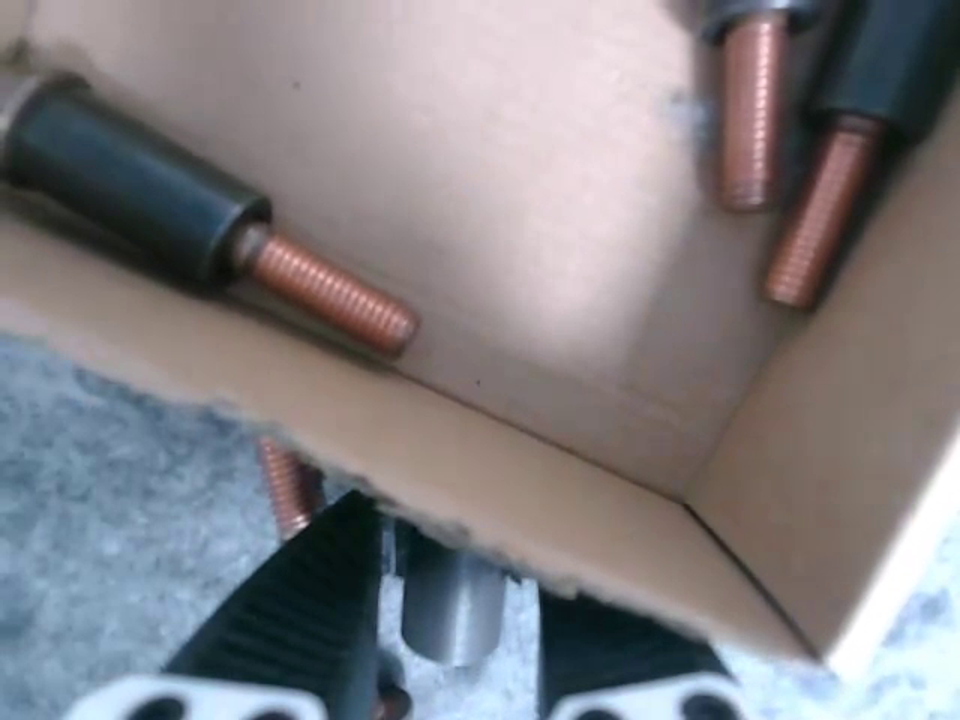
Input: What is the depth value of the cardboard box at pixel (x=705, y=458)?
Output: About 134 mm.
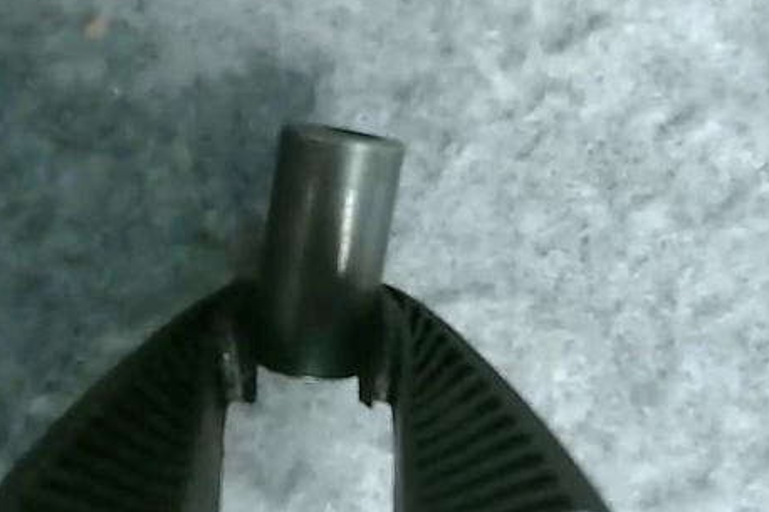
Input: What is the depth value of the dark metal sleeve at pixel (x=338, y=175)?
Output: About 109 mm.
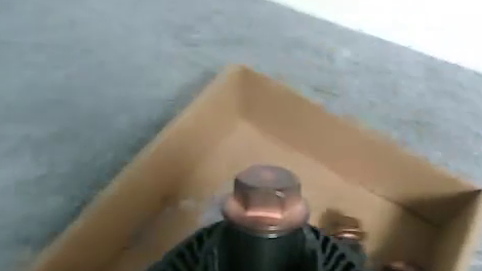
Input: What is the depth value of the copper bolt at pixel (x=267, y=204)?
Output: About 110 mm.
